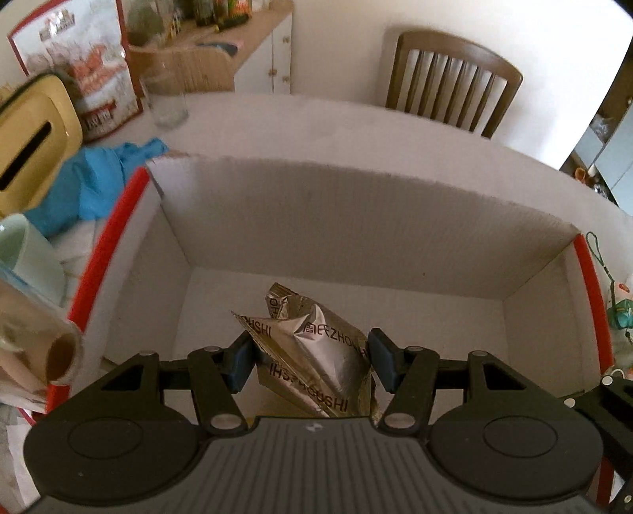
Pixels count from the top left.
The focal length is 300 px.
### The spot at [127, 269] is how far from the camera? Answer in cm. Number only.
12.5

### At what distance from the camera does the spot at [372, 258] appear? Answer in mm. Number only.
192

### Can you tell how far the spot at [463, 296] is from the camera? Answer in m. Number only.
0.222

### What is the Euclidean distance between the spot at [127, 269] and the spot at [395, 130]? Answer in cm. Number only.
33.0

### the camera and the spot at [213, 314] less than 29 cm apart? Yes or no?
yes

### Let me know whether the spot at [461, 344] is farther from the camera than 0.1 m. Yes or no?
yes

